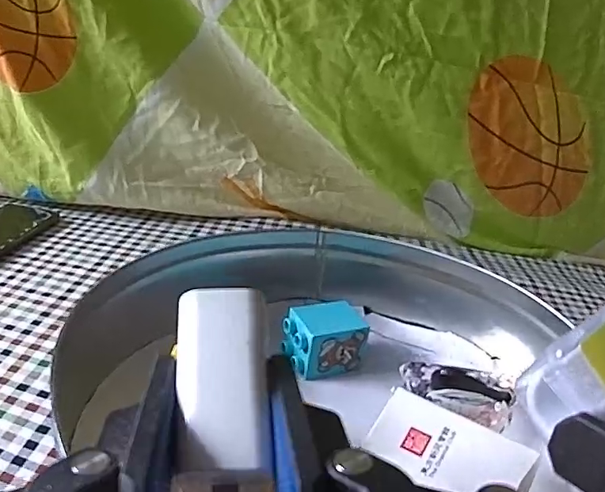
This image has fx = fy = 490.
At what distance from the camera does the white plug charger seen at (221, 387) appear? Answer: Depth: 100 mm.
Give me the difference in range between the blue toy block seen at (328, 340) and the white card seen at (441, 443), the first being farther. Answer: It's 75 mm deeper.
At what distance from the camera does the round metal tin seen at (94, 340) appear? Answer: 220 mm or so.
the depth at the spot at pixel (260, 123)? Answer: It's about 449 mm away.
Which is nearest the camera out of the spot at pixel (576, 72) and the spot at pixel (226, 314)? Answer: Closer: the spot at pixel (226, 314)
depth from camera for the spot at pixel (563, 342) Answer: It's 118 mm away.
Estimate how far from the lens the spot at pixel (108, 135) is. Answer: Close to 433 mm.
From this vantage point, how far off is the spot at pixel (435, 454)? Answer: Estimated at 187 mm.
